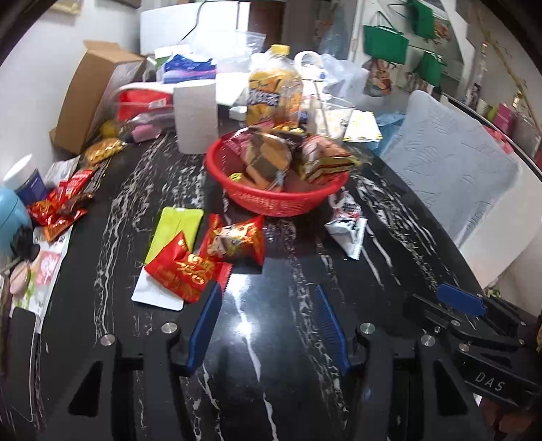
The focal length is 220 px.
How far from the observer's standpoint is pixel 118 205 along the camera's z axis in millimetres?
255

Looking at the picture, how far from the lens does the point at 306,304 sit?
0.19 metres

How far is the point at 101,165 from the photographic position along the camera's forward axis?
1.074ft

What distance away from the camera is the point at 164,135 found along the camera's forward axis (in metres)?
0.42

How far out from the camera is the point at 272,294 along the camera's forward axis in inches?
7.68

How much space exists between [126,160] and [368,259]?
440 mm

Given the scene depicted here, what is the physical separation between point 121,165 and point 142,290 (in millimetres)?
281

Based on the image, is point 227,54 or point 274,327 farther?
point 227,54

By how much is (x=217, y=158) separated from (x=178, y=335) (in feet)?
0.77

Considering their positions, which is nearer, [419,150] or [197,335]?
[197,335]

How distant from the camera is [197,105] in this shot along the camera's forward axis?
29.9cm

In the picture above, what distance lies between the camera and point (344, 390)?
132 millimetres

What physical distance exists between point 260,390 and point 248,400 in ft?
0.04

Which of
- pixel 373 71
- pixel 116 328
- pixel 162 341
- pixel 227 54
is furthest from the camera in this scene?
pixel 373 71

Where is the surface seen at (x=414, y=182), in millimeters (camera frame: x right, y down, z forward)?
(433, -118, 546)

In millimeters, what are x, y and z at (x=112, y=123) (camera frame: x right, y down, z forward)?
(-367, -231, 367)

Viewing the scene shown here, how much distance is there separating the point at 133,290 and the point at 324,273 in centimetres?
19.9

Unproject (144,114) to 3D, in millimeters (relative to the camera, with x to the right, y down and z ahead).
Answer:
(-286, -247, 393)

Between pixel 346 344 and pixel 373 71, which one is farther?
pixel 373 71

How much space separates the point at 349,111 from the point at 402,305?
31.4 centimetres

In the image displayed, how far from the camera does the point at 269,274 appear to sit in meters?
0.21

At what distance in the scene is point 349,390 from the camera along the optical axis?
0.433 ft

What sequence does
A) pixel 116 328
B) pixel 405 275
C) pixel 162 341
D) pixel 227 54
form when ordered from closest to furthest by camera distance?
pixel 162 341 < pixel 116 328 < pixel 405 275 < pixel 227 54
